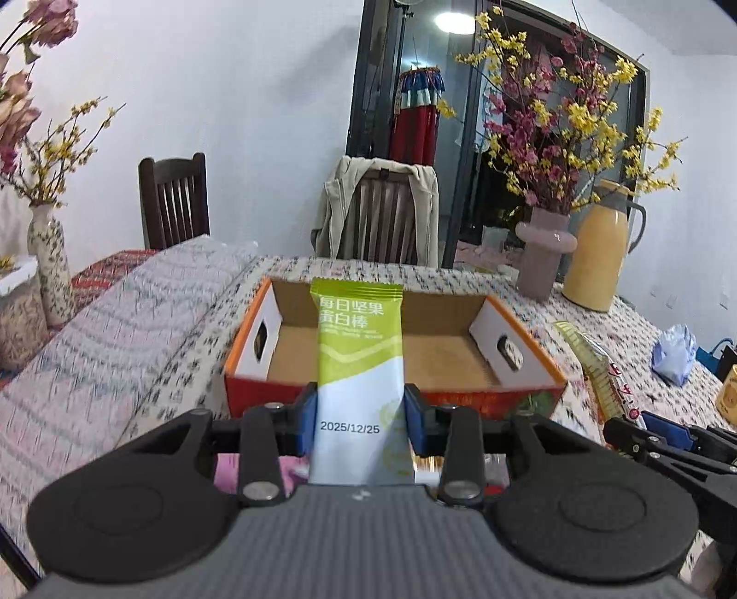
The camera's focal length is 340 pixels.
The distance from the spot at (x=190, y=73) to the nut bar packet near (x=357, y=369) is 50.3 inches.
The distance from the camera to the table near (x=622, y=337) comes out to 23.1 inches.
From the lens, the cardboard box near (x=517, y=328) is about 16.2 inches away.
